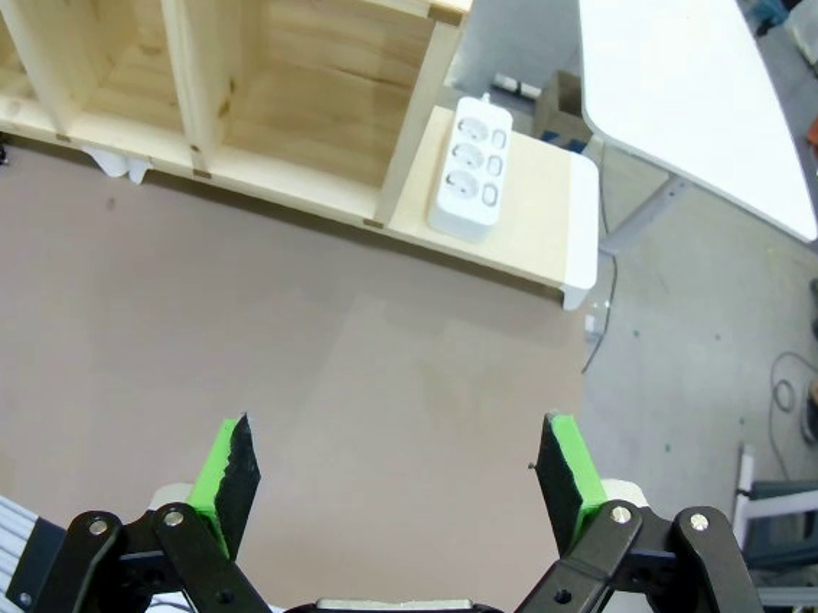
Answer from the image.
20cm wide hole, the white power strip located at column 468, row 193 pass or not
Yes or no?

yes

